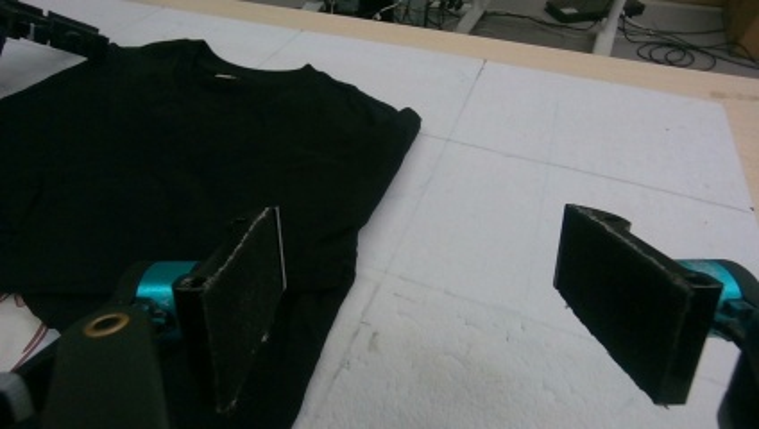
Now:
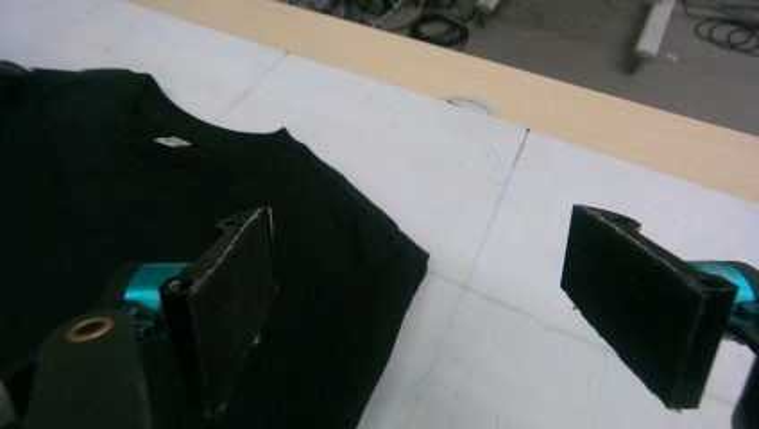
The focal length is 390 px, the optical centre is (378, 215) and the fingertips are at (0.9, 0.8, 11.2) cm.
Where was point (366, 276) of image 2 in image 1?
[378, 131]
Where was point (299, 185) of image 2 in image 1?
[324, 91]
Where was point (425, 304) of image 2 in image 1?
[420, 148]
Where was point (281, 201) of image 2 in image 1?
[311, 100]
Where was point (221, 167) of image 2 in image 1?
[265, 88]
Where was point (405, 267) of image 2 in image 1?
[404, 122]
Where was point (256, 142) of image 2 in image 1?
[288, 74]
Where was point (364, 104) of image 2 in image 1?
[364, 54]
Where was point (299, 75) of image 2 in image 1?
[314, 41]
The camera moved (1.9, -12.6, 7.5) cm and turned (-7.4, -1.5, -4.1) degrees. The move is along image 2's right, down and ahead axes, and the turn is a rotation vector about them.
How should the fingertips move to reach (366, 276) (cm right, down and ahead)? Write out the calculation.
In image 1: (378, 131)
Lens distortion: small
Without the rotation = (378, 131) rotated by (7.4, 1.5, 4.1) degrees = (396, 77)
Parallax in y = 77 - 276 = -199 px
Pixels from centre = 77 - 215 = -138 px
Depth = (focal length · move down - pixels from centre · move ahead) / parallax = (390 · (-12.6) - (-138) · 7.5) / (-199) = (-4914 - (-1035)) / (-199) = -3879 / (-199) = 19.5 cm
Right of the camera = (x - centre x) · depth / focal length = (366 - 378) · 19.5 / 390 = -0.6 cm
Down from the camera = (y - centre y) · depth / focal length = (276 - 215) · 19.5 / 390 = 3.0 cm
Offset = (right, down, depth) - fingertips = (-0.6, 3.0, 19.5) - (0.9, 0.8, 11.2) = (-1.5, 2.2, 8.3) cm
Between the fingers? no
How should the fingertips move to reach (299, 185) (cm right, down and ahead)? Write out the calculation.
In image 1: (324, 91)
Lens distortion: small
Without the rotation = (324, 91) rotated by (7.4, 1.5, 4.1) degrees = (343, 30)
Parallax in y = 30 - 185 = -155 px
Pixels from centre = 30 - 215 = -185 px
Depth = (focal length · move down - pixels from centre · move ahead) / parallax = (390 · (-12.6) - (-185) · 7.5) / (-155) = (-4914 - (-1387.5)) / (-155) = -3526.5 / (-155) = 22.8 cm
Right of the camera = (x - centre x) · depth / focal length = (299 - 378) · 22.8 / 390 = -4.6 cm
Down from the camera = (y - centre y) · depth / focal length = (185 - 215) · 22.8 / 390 = -1.8 cm
Offset = (right, down, depth) - fingertips = (-4.6, -1.8, 22.8) - (0.9, 0.8, 11.2) = (-5.5, -2.6, 11.6) cm
Between the fingers? no
